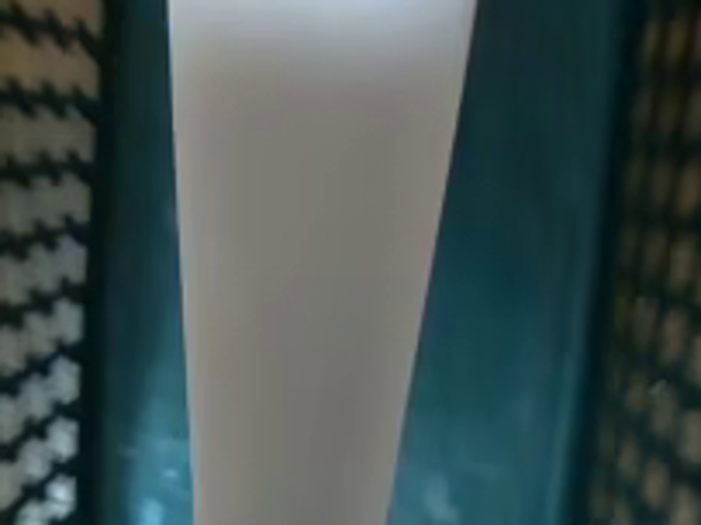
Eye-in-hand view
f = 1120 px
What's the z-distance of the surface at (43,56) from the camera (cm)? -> That's 19.5 cm.
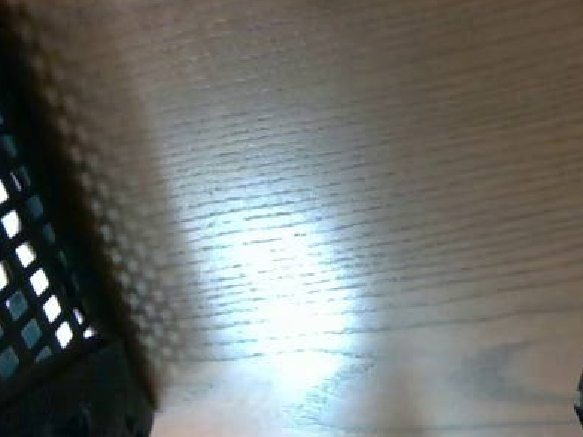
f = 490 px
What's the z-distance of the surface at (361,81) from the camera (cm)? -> That's 18.7 cm.
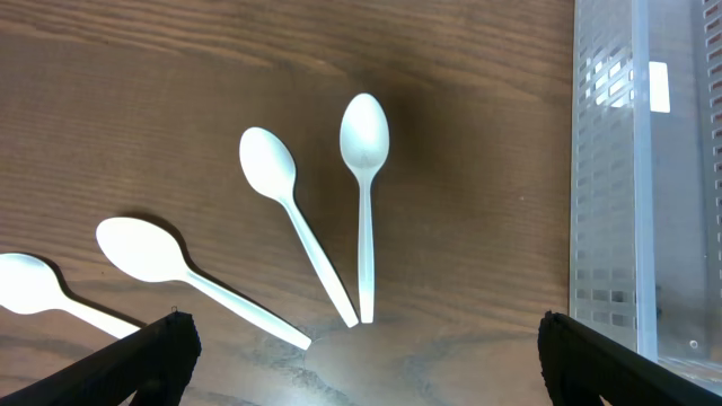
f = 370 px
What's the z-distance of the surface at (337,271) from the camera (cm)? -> That's 26.7 cm.
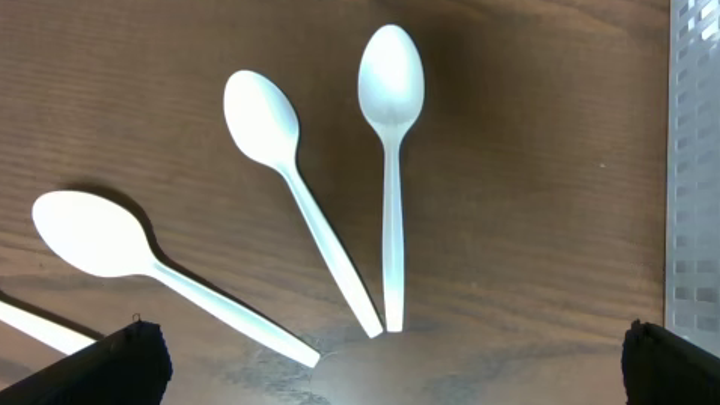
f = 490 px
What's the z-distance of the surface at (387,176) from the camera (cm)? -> That's 27.4 cm.
